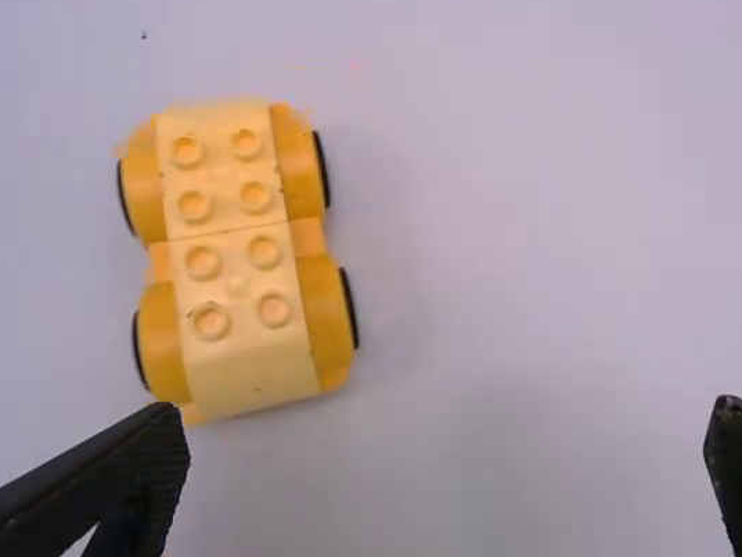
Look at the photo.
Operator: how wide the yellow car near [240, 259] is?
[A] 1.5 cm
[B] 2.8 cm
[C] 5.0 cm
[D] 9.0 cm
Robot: C
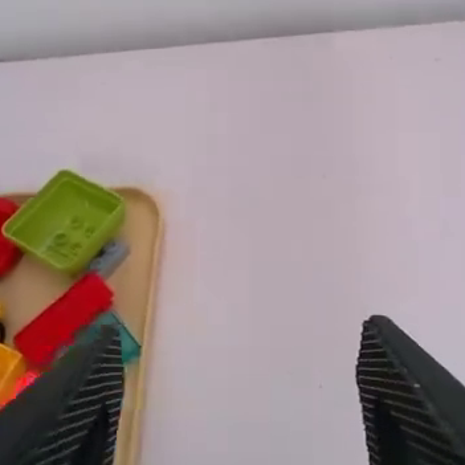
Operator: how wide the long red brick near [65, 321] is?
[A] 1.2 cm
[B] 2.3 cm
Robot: B
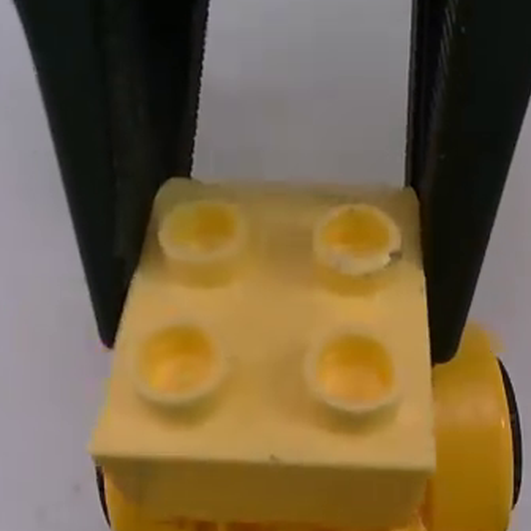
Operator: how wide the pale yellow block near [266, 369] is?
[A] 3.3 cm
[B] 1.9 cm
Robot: A
